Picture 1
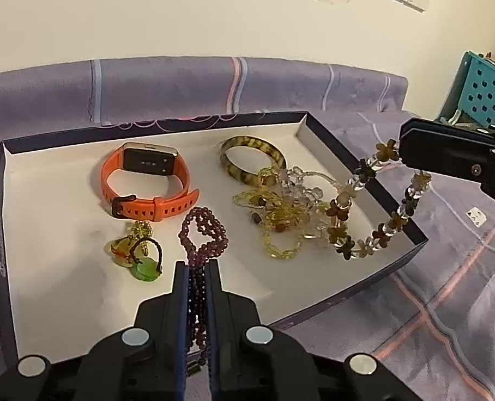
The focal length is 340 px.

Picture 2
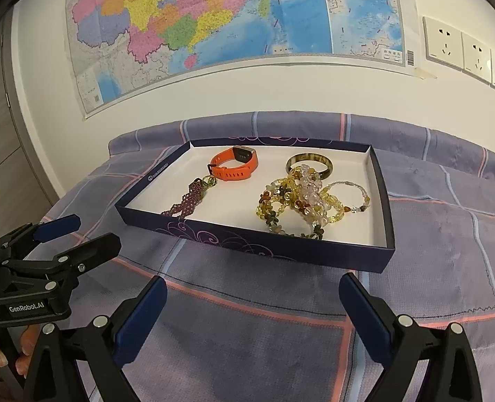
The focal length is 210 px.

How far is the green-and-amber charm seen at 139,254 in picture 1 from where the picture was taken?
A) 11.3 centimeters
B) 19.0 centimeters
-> B
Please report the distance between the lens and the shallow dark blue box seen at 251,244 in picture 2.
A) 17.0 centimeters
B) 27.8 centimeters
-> A
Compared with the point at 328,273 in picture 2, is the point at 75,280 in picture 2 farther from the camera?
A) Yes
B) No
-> B
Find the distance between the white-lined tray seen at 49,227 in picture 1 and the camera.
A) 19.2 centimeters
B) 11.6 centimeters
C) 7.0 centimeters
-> A
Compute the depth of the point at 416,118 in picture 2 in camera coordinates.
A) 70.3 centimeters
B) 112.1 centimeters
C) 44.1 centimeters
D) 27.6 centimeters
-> D
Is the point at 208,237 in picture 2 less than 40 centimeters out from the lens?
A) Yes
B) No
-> A
